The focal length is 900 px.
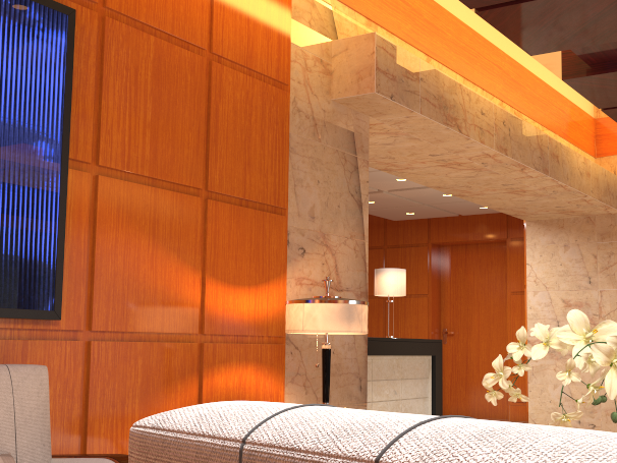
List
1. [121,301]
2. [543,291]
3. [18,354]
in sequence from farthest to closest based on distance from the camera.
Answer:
[543,291] > [121,301] > [18,354]

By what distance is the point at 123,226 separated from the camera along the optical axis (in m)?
4.53

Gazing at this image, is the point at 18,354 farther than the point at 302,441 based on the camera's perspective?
Yes

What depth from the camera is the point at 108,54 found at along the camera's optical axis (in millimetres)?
4526

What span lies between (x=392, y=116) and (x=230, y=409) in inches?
240

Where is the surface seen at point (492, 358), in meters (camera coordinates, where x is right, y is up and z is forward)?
(2.80, -1.94, 13.63)

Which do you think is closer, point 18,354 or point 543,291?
point 18,354

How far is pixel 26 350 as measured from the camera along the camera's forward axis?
4016 mm

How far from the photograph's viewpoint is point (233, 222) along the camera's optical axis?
5244 millimetres

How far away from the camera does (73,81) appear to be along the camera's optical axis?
4.33m

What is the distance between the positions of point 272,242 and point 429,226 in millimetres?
8847

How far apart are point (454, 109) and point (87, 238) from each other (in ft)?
12.1

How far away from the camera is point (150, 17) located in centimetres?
479

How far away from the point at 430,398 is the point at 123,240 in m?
6.80

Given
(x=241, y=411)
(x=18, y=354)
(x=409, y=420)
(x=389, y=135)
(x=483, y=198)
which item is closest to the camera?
(x=409, y=420)

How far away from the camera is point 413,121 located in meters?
6.82

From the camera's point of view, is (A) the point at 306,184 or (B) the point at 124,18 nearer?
(B) the point at 124,18

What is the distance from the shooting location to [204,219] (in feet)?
16.6

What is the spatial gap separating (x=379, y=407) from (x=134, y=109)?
5.85 meters

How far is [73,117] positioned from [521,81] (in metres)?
6.10

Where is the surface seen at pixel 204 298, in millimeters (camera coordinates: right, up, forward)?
(-574, -371, 5005)

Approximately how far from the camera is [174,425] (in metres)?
0.73

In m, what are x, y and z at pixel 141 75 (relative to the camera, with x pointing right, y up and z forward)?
(-0.86, 0.80, 4.70)
